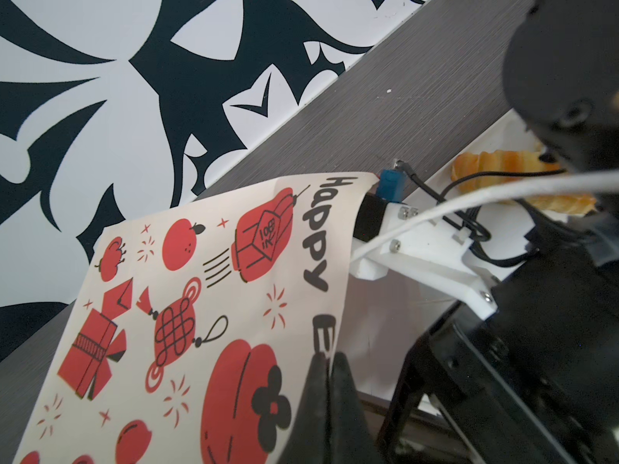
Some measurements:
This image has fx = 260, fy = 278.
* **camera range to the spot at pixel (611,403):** 0.08 m
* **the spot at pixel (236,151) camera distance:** 0.47 m
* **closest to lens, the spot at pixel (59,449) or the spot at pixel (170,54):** the spot at pixel (59,449)
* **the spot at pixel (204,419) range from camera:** 0.14 m
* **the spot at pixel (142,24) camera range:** 0.32 m
